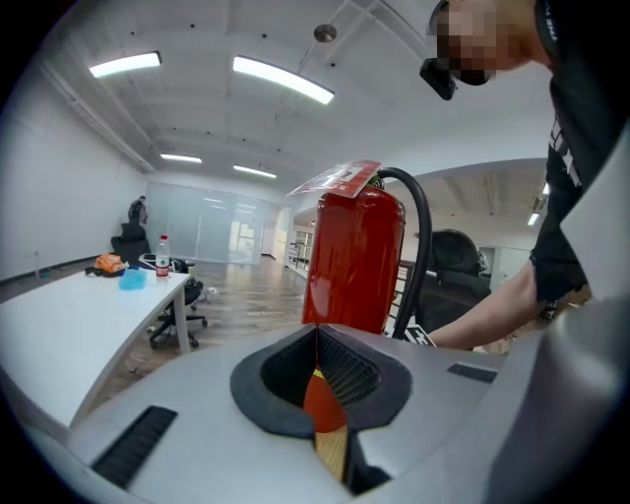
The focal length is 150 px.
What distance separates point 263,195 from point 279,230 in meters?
1.504

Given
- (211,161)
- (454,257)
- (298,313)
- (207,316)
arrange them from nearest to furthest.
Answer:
(454,257), (207,316), (298,313), (211,161)

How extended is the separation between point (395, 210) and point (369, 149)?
3.147 metres

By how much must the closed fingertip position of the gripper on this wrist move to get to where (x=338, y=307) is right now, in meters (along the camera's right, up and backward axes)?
(0.019, -0.014, -0.062)

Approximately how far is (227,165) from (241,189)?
3.296 ft

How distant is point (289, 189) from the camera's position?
552.1cm

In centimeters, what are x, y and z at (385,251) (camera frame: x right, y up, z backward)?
(8.1, 0.0, -16.3)

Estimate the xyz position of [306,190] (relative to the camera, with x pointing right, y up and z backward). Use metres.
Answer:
(-0.012, 0.081, -0.188)

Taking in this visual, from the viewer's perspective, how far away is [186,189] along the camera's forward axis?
3.833 meters

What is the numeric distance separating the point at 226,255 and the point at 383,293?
18.053ft

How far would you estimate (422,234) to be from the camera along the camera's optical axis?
0.450ft

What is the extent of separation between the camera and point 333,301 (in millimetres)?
174

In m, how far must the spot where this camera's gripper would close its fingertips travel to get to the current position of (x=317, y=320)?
0.087

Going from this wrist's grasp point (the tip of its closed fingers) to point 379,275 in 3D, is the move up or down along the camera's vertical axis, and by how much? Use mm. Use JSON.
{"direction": "up", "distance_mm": 26}

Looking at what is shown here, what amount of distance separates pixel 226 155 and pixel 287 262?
4.353 meters

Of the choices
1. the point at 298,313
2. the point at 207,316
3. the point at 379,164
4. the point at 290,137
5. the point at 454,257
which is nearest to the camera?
the point at 379,164

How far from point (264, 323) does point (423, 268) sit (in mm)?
1953

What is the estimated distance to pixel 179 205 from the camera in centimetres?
376.7

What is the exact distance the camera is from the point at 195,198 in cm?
402.1

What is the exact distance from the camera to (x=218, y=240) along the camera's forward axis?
14.780ft

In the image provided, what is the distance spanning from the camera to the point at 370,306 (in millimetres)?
166

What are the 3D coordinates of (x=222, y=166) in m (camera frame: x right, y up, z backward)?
(-3.240, 2.961, -4.290)

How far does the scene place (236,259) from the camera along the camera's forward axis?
485.3 cm

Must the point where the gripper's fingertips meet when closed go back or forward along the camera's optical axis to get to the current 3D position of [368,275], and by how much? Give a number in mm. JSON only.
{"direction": "forward", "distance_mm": 53}

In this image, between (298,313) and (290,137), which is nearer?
(298,313)

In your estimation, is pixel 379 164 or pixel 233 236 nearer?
pixel 379 164
